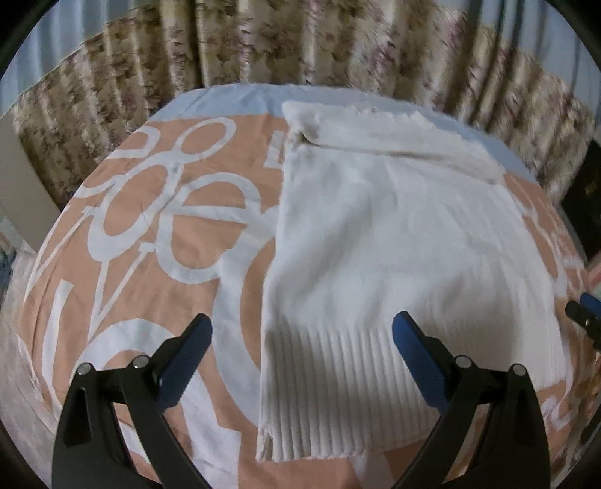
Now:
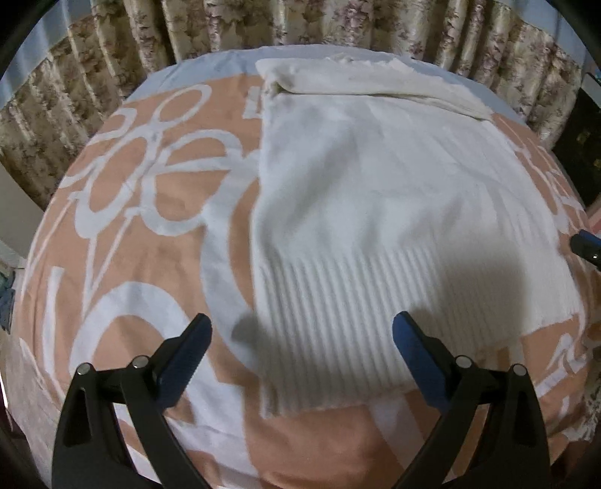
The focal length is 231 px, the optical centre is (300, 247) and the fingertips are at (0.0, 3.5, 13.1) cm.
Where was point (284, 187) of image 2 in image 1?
[299, 253]
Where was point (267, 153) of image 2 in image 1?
[285, 212]
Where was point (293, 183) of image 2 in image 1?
[308, 250]
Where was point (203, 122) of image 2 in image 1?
[224, 164]
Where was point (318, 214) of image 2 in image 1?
[328, 285]
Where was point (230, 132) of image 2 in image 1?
[251, 180]
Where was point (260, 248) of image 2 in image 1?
[271, 313]
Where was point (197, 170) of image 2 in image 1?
[215, 218]
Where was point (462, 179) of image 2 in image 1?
[467, 255]
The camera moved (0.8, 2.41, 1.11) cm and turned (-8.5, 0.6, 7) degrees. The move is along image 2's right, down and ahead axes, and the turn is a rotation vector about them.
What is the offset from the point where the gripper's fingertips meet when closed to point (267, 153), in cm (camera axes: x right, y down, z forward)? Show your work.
Same point in image 1: (285, 212)
Lens distortion: too large to triangulate
Depth by eye ≈ 18.7 cm
Right of the camera ≈ -2.9 cm
Down from the camera ≈ -8.1 cm
From the fingertips = (right, down, depth) - fingertips = (-2.9, -8.1, 18.7) - (0.0, 3.5, 13.1) = (-2.9, -11.6, 5.6) cm
Between the fingers? no
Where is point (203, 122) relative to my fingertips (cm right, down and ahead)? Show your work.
Same point in image 1: (224, 164)
Lens distortion: too large to triangulate
Depth by eye ≈ 24.1 cm
Right of the camera ≈ -12.3 cm
Down from the camera ≈ -15.6 cm
From the fingertips = (right, down, depth) - fingertips = (-12.3, -15.6, 24.1) - (0.0, 3.5, 13.1) = (-12.3, -19.1, 11.0) cm
Between the fingers? no
